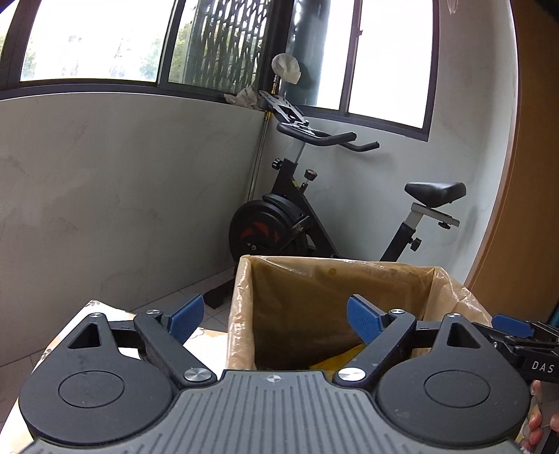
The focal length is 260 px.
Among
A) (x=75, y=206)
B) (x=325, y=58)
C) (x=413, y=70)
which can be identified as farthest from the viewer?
(x=325, y=58)

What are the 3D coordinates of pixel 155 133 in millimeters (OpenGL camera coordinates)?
(-497, 417, -945)

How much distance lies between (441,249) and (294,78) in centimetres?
122.8

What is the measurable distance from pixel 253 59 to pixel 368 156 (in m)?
1.026

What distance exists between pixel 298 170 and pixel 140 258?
0.844 m

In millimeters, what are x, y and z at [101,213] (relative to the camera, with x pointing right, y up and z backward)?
(-685, 79, -858)

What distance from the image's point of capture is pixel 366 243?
1267 millimetres

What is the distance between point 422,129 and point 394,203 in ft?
1.387

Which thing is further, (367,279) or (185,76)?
(185,76)

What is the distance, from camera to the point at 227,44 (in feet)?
4.175

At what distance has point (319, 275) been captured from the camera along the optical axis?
0.315 m

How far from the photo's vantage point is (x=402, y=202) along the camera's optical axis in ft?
3.658

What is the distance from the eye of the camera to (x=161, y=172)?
1041 millimetres

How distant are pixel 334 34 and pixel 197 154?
44.65 inches

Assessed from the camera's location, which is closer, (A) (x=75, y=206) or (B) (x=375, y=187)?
(A) (x=75, y=206)

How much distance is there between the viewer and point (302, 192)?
3.739 feet

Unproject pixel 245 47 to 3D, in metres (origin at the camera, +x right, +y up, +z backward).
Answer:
(-0.193, 1.218, -1.380)

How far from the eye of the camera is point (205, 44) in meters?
1.156

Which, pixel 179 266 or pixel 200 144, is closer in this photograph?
pixel 200 144

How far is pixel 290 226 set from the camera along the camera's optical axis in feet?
3.843

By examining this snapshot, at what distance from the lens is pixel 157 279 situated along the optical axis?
3.926ft

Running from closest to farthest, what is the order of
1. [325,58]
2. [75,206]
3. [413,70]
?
[75,206], [413,70], [325,58]

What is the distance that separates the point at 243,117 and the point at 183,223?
2.131 ft
